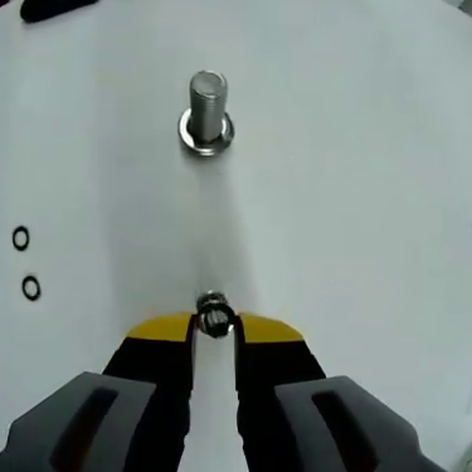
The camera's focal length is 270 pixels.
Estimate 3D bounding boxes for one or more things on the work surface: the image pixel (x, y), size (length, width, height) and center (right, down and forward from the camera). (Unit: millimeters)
silver metal bolt: [205, 129], [32, 22, 67], [-16, -63, 142] mm

